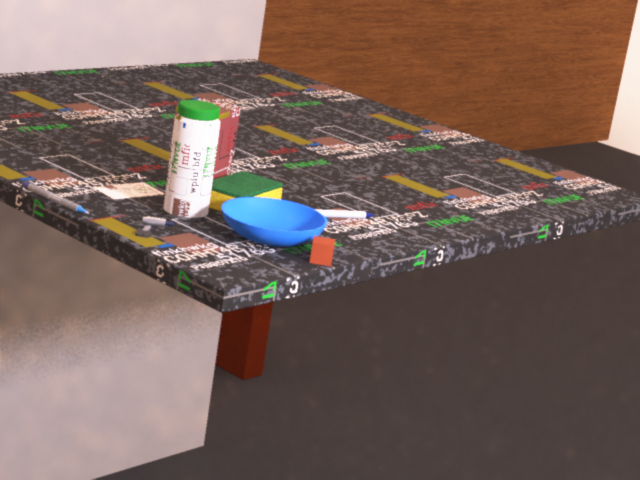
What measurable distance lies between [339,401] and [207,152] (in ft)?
5.930

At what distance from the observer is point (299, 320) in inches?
167.02

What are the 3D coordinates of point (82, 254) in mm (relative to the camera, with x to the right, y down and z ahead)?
(-457, 28, 2972)

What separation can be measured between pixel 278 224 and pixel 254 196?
66 millimetres

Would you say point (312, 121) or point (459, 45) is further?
point (459, 45)

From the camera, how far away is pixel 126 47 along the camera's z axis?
113.63 inches

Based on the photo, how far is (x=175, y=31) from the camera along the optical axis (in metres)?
2.963

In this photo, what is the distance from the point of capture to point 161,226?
6.623 ft

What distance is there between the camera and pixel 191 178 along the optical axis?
2042 millimetres

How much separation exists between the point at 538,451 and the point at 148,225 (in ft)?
6.166

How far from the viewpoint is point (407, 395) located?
386.0cm

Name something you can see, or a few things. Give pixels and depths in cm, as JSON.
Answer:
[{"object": "jar", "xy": [192, 160], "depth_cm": 203.4}, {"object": "card", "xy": [128, 190], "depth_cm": 215.1}]

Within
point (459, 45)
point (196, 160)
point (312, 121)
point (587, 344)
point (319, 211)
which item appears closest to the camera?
point (196, 160)

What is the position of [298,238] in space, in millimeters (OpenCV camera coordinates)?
(-28, -2, 1986)

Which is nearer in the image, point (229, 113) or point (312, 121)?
point (229, 113)

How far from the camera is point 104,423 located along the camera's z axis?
10.390 ft

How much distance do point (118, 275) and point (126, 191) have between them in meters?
0.935

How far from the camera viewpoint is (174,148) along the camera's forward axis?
2.042 m
